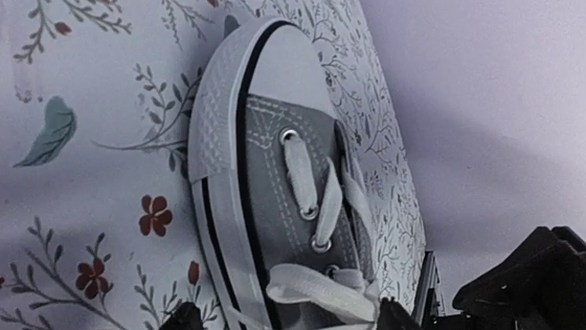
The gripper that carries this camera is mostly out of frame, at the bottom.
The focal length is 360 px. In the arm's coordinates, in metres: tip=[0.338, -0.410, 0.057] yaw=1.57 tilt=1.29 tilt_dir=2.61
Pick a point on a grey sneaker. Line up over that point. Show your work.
Grey sneaker: pixel (283, 209)
Going straight down, the gripper lands at: (167, 314)
Error right in the picture ≈ 0.028 m
Error up in the picture ≈ 0.046 m
Picture right, in the arm's axes = (cos(yaw), sin(yaw)) = (cos(1.57), sin(1.57)) = (0.001, 1.000)
Picture up, in the arm's axes = (-sin(yaw), cos(yaw)) = (-1.000, 0.001)
Move = error right × picture right + error up × picture up = 0.028 × (0.001, 1.000) + 0.046 × (-1.000, 0.001) = (-0.046, 0.028) m
New position = tip + move = (0.338, -0.410) + (-0.046, 0.028) = (0.292, -0.382) m
Length of the move = √((-0.046)² + 0.028²) = 0.054 m
Lined up before the move (within 0.02 m)? 0.054 ≥ 0.02, so no
